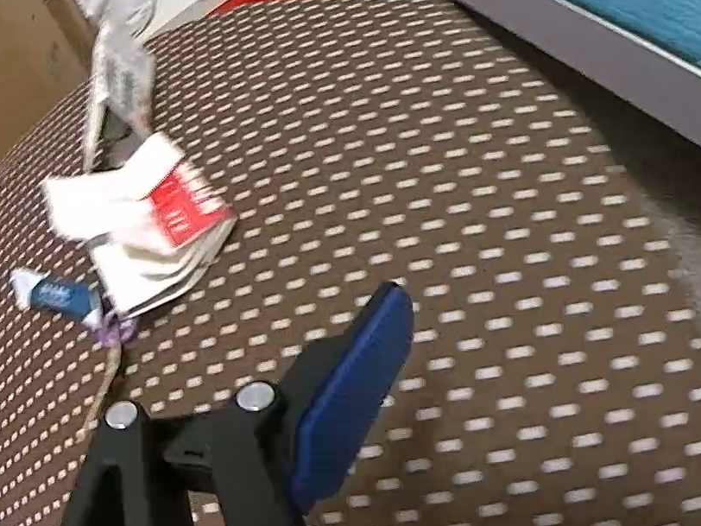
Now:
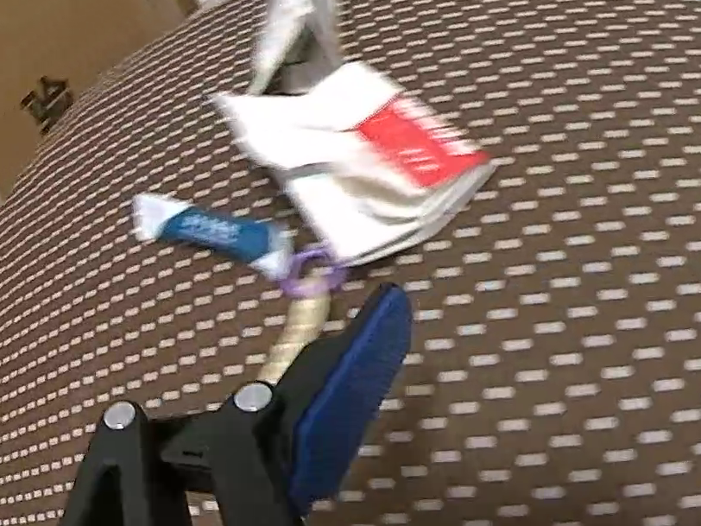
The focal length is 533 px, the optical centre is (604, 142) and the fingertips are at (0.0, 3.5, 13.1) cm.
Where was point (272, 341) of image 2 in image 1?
[99, 385]
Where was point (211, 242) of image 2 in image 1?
[56, 306]
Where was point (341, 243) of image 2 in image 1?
[120, 301]
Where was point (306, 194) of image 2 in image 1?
[101, 260]
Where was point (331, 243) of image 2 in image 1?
[115, 300]
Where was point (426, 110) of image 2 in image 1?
[196, 173]
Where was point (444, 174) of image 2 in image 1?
[192, 232]
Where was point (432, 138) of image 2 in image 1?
[192, 200]
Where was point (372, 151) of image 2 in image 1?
[152, 216]
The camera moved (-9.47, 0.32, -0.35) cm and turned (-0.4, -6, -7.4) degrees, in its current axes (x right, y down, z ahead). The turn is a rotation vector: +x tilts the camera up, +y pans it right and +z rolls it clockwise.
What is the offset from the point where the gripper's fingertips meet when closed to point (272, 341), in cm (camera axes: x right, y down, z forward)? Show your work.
Same point in image 1: (99, 385)
Lens distortion: too large to triangulate
Depth ≈ 15.6 cm
Right of the camera ≈ -12.1 cm
Down from the camera ≈ 7.3 cm
Offset = (right, down, depth) - fingertips = (-12.1, 7.3, 15.6) - (0.0, 3.5, 13.1) = (-12.1, 3.8, 2.5) cm
Would closing now pinch that exact spot? no
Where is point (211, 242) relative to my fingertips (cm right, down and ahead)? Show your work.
Same point in image 1: (56, 306)
Lens distortion: too large to triangulate
Depth ≈ 17.1 cm
Right of the camera ≈ -16.1 cm
Down from the camera ≈ 4.1 cm
Offset = (right, down, depth) - fingertips = (-16.1, 4.1, 17.1) - (0.0, 3.5, 13.1) = (-16.1, 0.6, 4.0) cm
Would closing now pinch that exact spot? no
